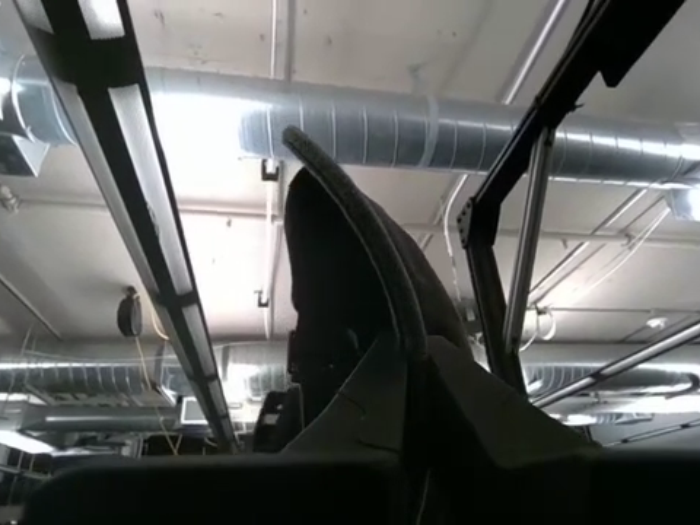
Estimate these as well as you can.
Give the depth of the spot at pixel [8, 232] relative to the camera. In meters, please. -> 2.78 metres
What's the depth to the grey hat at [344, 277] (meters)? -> 0.13 metres
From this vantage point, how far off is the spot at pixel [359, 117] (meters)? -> 1.60 metres
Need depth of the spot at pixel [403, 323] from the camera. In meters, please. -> 0.09 metres
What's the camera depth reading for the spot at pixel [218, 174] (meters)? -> 2.39 metres
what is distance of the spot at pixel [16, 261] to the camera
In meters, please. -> 3.01 metres
